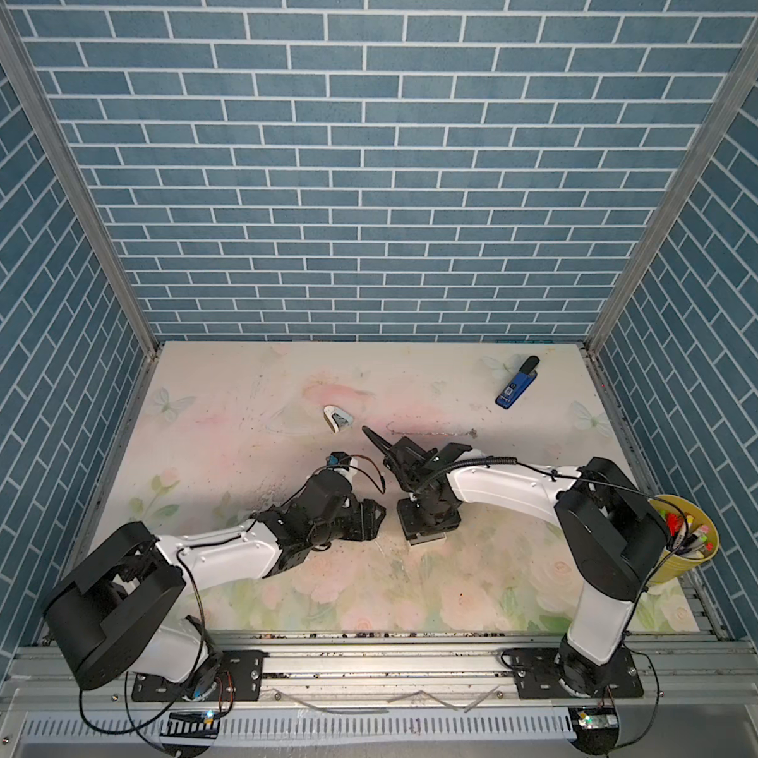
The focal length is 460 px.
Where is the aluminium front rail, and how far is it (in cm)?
(463, 670), 76.8 cm
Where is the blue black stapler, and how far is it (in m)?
(511, 393), 1.103 m
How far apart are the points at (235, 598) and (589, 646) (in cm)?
57.2
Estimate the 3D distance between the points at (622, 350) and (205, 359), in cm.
106.3
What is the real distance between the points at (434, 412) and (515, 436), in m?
0.19
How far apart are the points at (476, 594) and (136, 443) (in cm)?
78.2
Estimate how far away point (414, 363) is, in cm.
121.0
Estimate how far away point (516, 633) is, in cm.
82.0
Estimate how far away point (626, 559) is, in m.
0.48
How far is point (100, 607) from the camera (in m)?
0.45
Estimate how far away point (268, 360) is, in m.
1.22
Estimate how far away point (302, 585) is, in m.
0.85
